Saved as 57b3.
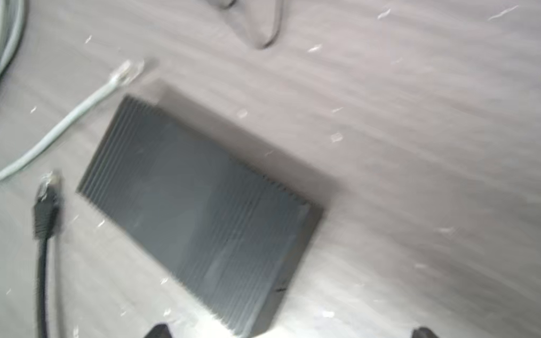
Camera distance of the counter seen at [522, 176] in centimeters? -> about 15.3 cm
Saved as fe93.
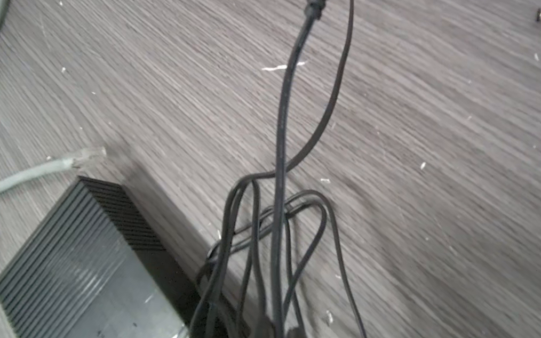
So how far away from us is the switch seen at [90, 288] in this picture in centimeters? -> about 16.7 cm
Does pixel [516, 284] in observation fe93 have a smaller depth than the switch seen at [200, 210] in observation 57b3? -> yep
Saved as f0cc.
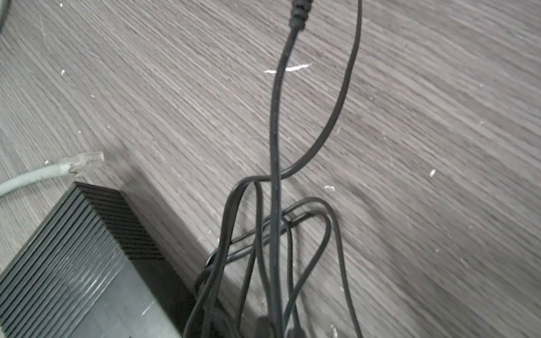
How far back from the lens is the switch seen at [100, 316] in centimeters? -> about 15.6 cm
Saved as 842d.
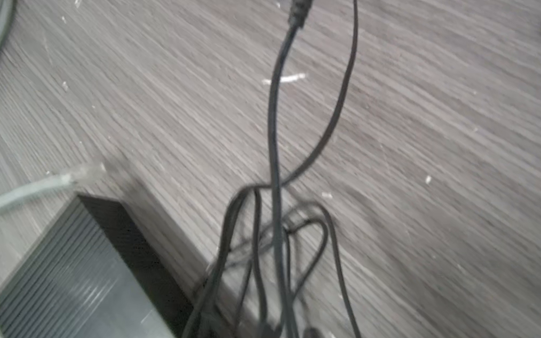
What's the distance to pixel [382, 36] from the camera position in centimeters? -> about 16.7 cm
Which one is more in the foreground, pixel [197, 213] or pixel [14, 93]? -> pixel [197, 213]
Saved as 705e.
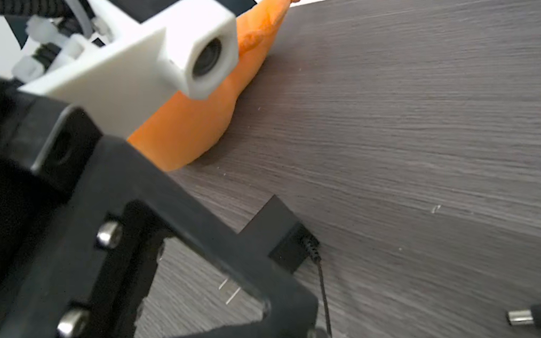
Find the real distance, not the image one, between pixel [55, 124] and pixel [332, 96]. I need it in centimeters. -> about 24.3 cm
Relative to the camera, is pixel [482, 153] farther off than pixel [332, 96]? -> nope
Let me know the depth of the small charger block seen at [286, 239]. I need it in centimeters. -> about 21.3 cm
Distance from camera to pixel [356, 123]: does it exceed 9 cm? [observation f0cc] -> yep
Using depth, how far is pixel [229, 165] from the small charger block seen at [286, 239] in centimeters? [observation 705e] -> about 13.5 cm
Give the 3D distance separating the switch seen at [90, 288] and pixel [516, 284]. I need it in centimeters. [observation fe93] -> about 17.3 cm
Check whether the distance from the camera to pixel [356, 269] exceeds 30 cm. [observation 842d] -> nope
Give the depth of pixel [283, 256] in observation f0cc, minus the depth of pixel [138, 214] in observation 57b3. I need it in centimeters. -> -5.0 cm
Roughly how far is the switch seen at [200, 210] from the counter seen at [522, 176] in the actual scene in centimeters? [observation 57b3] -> about 15.4 cm
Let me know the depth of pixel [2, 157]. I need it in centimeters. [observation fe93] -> about 25.2 cm
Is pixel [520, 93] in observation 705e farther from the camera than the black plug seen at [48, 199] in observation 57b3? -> nope
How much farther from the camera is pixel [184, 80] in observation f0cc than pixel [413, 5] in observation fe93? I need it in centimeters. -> 3.7 cm
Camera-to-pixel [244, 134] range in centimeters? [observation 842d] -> about 18.4 cm
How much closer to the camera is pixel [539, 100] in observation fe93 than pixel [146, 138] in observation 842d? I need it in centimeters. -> 7.2 cm
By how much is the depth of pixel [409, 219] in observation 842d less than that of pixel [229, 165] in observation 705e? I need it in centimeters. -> 18.8 cm
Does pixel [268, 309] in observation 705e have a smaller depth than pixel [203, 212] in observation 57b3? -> yep
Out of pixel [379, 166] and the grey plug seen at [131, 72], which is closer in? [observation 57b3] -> pixel [379, 166]
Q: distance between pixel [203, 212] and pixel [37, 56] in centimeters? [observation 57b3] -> about 24.1 cm
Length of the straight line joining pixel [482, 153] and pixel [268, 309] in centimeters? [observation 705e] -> about 15.7 cm
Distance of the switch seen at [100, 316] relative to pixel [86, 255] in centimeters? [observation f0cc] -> about 2.6 cm
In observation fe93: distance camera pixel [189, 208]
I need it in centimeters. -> about 18.8 cm
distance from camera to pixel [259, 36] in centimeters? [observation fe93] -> about 19.6 cm
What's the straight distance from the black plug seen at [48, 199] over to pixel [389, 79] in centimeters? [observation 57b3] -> about 24.7 cm
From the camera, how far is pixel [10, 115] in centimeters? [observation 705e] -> about 9.2 cm
